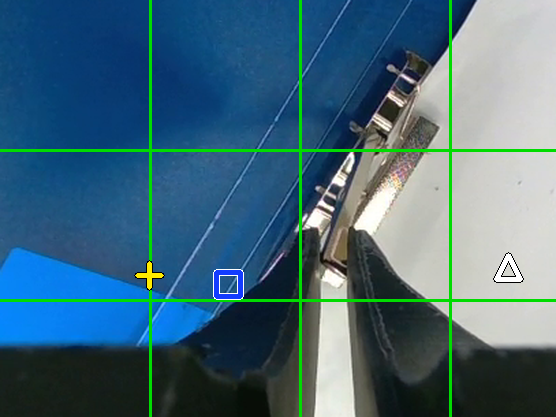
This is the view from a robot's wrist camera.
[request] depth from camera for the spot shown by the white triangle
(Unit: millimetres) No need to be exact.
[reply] 232
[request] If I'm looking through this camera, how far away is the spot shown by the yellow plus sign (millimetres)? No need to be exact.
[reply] 213
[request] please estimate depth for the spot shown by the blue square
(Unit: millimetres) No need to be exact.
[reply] 218
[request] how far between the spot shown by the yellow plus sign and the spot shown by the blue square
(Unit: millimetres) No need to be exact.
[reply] 28
